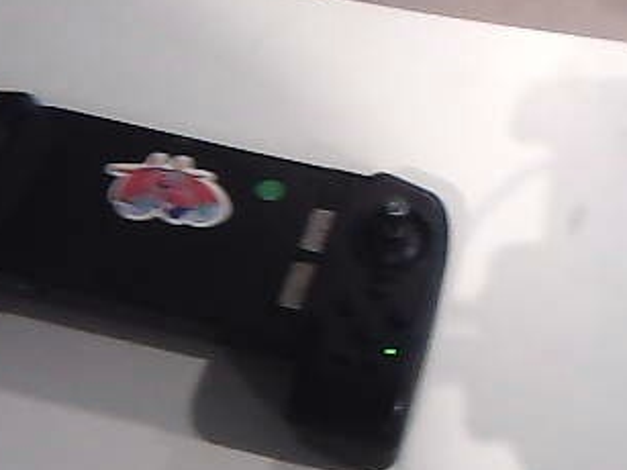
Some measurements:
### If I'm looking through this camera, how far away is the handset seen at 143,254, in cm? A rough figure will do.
roughly 35 cm

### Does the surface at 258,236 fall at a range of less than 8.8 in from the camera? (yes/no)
no

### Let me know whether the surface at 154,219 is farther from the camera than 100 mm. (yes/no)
yes

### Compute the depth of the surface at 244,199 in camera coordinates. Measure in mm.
roughly 366 mm

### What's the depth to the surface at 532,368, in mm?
roughly 349 mm

